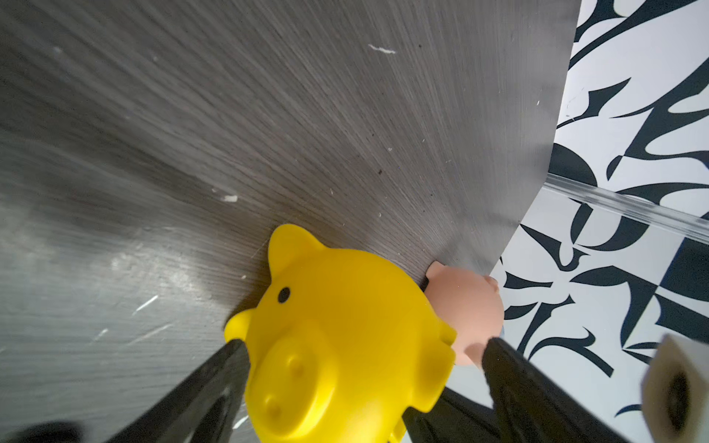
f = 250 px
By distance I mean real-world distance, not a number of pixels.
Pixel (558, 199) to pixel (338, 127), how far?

Approximately 0.830 meters

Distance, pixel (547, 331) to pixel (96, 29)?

Approximately 0.863 meters

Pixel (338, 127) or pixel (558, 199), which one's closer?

Pixel (338, 127)

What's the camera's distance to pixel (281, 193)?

Approximately 0.137 meters

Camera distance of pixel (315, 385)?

Approximately 0.090 meters

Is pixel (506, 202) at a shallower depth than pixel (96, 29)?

No

